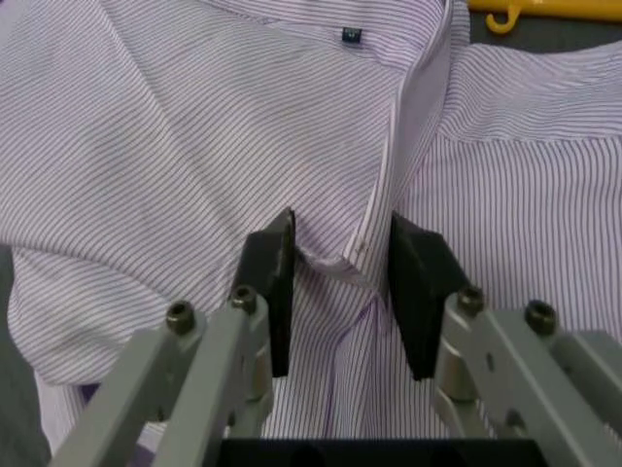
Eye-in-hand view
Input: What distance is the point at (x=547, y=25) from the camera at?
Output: 225 millimeters.
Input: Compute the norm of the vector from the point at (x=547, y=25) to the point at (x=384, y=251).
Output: 203 millimeters.
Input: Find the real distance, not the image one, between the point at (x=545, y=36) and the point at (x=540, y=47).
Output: 8 millimeters.
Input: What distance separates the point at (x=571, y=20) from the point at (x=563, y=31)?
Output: 10 millimeters.
